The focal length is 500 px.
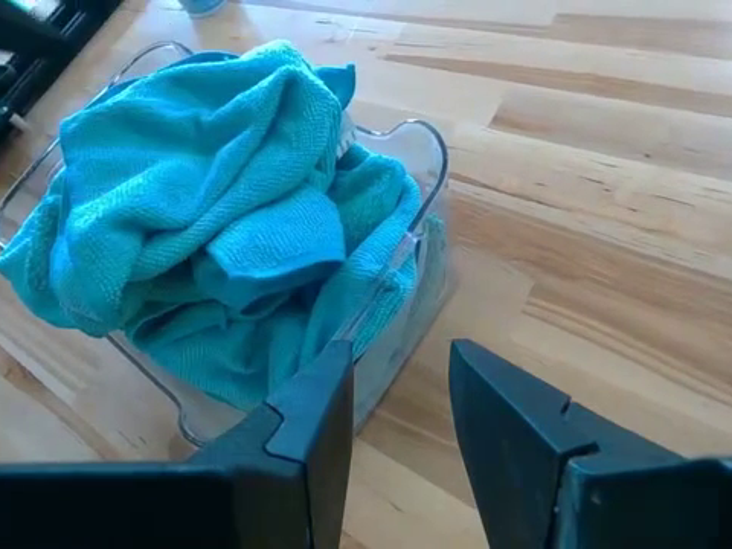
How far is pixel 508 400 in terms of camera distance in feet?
0.246

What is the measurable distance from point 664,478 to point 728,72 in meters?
0.360

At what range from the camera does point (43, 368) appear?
14.96 inches

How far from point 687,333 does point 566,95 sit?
177 mm

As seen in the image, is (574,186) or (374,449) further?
(574,186)

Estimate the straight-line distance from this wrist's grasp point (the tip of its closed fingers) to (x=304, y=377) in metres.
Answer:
0.033

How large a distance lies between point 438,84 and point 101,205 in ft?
0.876

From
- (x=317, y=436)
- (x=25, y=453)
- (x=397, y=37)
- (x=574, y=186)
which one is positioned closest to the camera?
(x=317, y=436)

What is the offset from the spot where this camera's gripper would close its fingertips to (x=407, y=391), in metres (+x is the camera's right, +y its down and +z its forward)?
(0.015, 0.048, 0.174)

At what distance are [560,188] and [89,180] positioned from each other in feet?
0.861

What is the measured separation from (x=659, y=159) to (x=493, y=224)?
10.4cm

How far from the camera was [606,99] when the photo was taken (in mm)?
326

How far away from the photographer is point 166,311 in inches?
9.23

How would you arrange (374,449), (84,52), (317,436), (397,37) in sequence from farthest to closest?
(84,52) → (397,37) → (374,449) → (317,436)

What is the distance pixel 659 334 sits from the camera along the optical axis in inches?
10.05

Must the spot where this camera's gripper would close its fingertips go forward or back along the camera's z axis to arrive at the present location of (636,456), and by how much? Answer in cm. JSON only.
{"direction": "back", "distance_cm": 5.0}

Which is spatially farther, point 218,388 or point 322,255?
point 218,388

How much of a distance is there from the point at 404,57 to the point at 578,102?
0.146 meters

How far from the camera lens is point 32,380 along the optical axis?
1.242 feet

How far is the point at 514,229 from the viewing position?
1.006ft

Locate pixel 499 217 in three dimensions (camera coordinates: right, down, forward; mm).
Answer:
(84, -36, 314)

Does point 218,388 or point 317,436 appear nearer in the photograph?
point 317,436

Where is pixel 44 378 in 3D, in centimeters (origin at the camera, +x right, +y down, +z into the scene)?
(-24.8, 8.1, 37.5)

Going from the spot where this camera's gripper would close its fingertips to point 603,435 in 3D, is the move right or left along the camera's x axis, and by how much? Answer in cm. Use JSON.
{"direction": "right", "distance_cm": 2.2}

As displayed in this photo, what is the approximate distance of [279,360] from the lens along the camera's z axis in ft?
0.743

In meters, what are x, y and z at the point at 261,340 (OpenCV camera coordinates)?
(-0.050, 0.031, 0.234)

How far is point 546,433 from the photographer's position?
0.065 m
